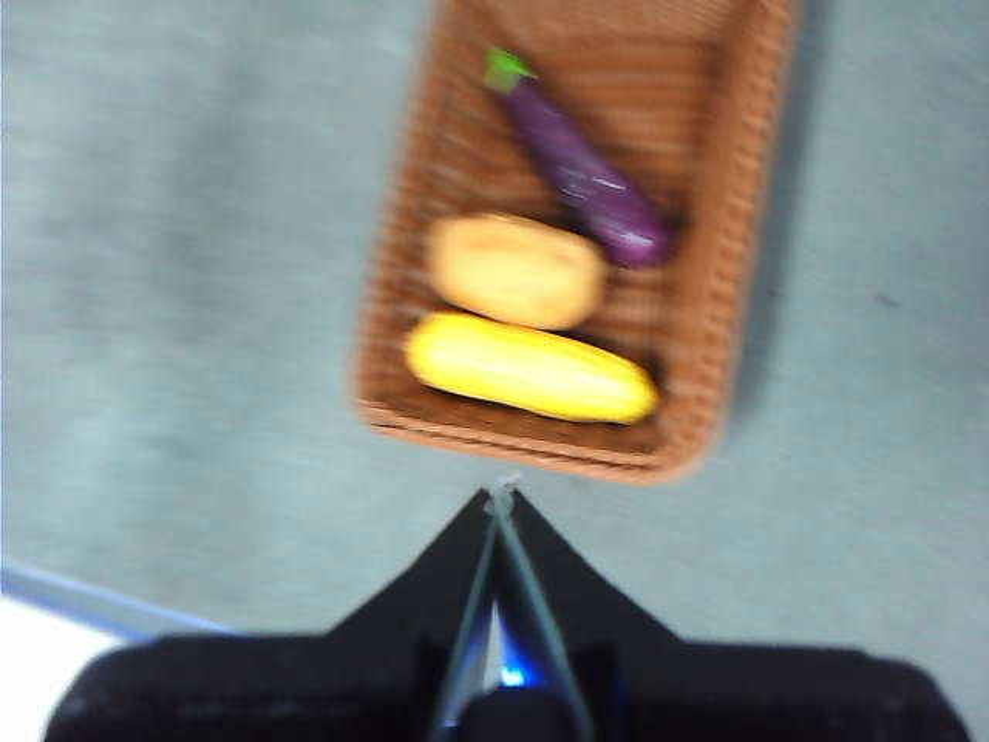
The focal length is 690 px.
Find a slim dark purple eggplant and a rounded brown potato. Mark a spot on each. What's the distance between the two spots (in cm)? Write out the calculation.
Slim dark purple eggplant: at (584, 178), depth ~ 37.1 cm
Rounded brown potato: at (515, 269), depth ~ 36.1 cm
Difference across the image ~ 6.2 cm
Depth difference = 37.1 - 36.1 = 1.0 cm
Straight-line distance = sqrt(difference across the image**2 + depth difference**2) = sqrt(6.2**2 + 1.0**2) = 6.3 cm
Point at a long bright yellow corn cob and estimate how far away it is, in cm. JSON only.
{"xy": [530, 368], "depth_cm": 37.0}
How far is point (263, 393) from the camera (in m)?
0.466
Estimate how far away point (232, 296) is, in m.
0.486
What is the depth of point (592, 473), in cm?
34.2
